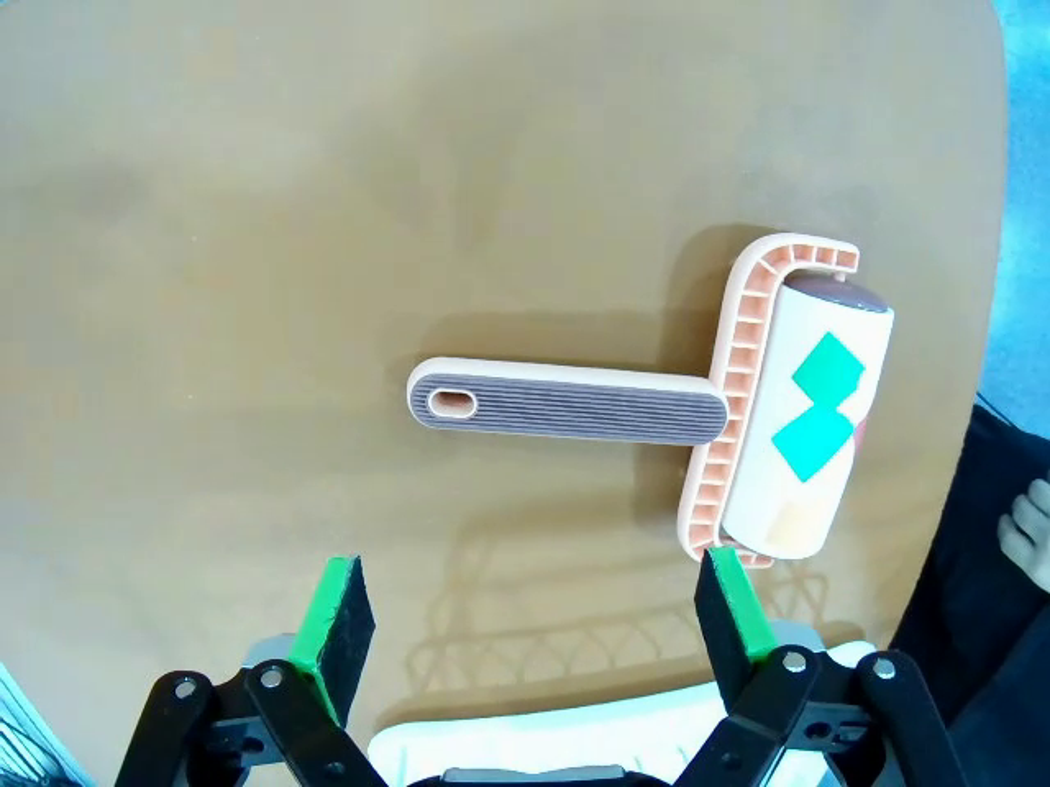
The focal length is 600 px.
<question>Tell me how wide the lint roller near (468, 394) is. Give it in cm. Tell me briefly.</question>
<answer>Measured across, the lint roller near (468, 394) comes to 2.6 centimetres.</answer>
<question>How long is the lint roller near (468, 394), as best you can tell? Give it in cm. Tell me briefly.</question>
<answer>At its longest, the lint roller near (468, 394) measures roughly 11.8 centimetres.</answer>
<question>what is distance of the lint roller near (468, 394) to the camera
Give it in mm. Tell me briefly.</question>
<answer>The depth of the lint roller near (468, 394) is 208 millimetres.</answer>
